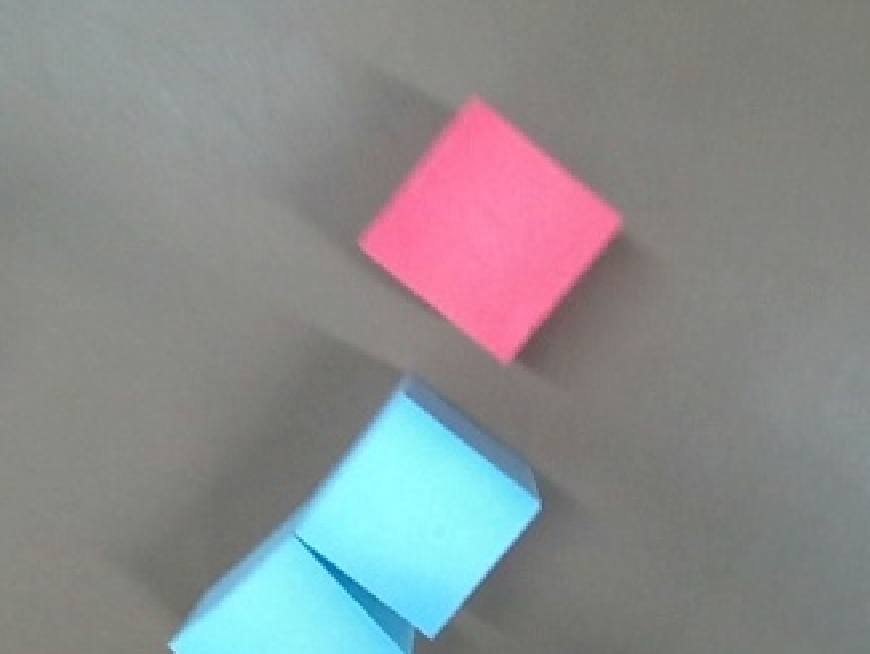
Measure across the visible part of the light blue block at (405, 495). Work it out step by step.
True size ≈ 6.1 cm
Edge pixels: (350, 452), (493, 564)
Size in the image = √((493 - 350)² + (564 - 452)²) = 182 px
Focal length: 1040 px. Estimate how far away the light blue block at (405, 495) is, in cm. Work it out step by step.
Distance from the camera = focal length · true size / size in the image = 1040 · 6.1 / 182 = 34.9 cm
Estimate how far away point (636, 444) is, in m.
0.399
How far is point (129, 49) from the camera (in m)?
0.380
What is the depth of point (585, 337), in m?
0.393
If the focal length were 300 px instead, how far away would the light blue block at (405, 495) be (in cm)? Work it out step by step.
Distance from the camera = focal length · true size / size in the image = 300 · 6.1 / 182 = 10.1 cm
